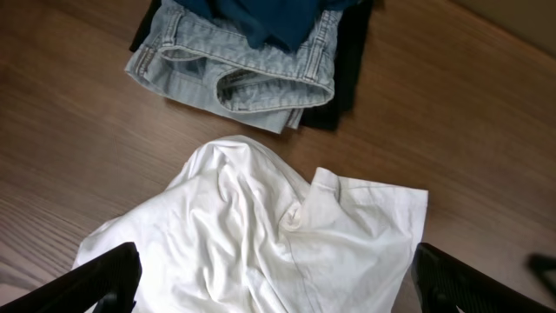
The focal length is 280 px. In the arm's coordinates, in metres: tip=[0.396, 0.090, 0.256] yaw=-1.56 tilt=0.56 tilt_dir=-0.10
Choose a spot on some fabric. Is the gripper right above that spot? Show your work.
Fabric: at (257, 242)
Spot straight below the gripper: (263, 205)
Offset right in the image ~ -0.006 m
Offset up in the image ~ -0.042 m
Image right, in the arm's axes = (cos(yaw), sin(yaw)) = (cos(-1.56), sin(-1.56)) = (0.011, -1.000)
Image up, in the arm's axes = (-sin(yaw), cos(yaw)) = (1.000, 0.011)
Move = offset right * image right + offset up * image up = -0.006 * (0.011, -1.000) + (-0.042) * (1.000, 0.011) = (-0.042, 0.006) m
New position = tip + move = (0.396, 0.090) + (-0.042, 0.006) = (0.354, 0.096) m
Distance to move = sqrt((-0.042)**2 + 0.006**2) = 0.042 m
Lined up (within 0.02 m)? 0.042 >= 0.02, so no
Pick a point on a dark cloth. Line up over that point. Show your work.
Dark cloth: at (321, 116)
Spot straight below the gripper: (263, 205)
Offset right in the image ~ 0.072 m
Offset up in the image ~ 0.110 m
Image right, in the arm's axes = (cos(yaw), sin(yaw)) = (cos(-1.56), sin(-1.56)) = (0.011, -1.000)
Image up, in the arm's axes = (-sin(yaw), cos(yaw)) = (1.000, 0.011)
Move = offset right * image right + offset up * image up = 0.072 * (0.011, -1.000) + 0.110 * (1.000, 0.011) = (0.111, -0.071) m
New position = tip + move = (0.396, 0.090) + (0.111, -0.071) = (0.507, 0.019) m
Distance to move = sqrt(0.111**2 + (-0.071)**2) = 0.132 m
Lined up to begin with (within 0.02 m)? 0.132 >= 0.02, so no
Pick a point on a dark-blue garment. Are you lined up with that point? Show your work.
Dark-blue garment: at (274, 22)
Spot straight below the gripper: (263, 205)
Offset right in the image ~ 0.007 m
Offset up in the image ~ 0.185 m
Image right, in the arm's axes = (cos(yaw), sin(yaw)) = (cos(-1.56), sin(-1.56)) = (0.011, -1.000)
Image up, in the arm's axes = (-sin(yaw), cos(yaw)) = (1.000, 0.011)
Move = offset right * image right + offset up * image up = 0.007 * (0.011, -1.000) + 0.185 * (1.000, 0.011) = (0.185, -0.005) m
New position = tip + move = (0.396, 0.090) + (0.185, -0.005) = (0.581, 0.085) m
Distance to move = sqrt(0.185**2 + (-0.005)**2) = 0.185 m
Lined up (within 0.02 m)? 0.185 >= 0.02, so no
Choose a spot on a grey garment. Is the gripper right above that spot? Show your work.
Grey garment: at (195, 63)
Spot straight below the gripper: (263, 205)
Offset right in the image ~ -0.080 m
Offset up in the image ~ 0.160 m
Image right, in the arm's axes = (cos(yaw), sin(yaw)) = (cos(-1.56), sin(-1.56)) = (0.011, -1.000)
Image up, in the arm's axes = (-sin(yaw), cos(yaw)) = (1.000, 0.011)
Move = offset right * image right + offset up * image up = -0.080 * (0.011, -1.000) + 0.160 * (1.000, 0.011) = (0.159, 0.082) m
New position = tip + move = (0.396, 0.090) + (0.159, 0.082) = (0.555, 0.172) m
Distance to move = sqrt(0.159**2 + 0.082**2) = 0.179 m
Lined up (within 0.02 m)? 0.179 >= 0.02, so no
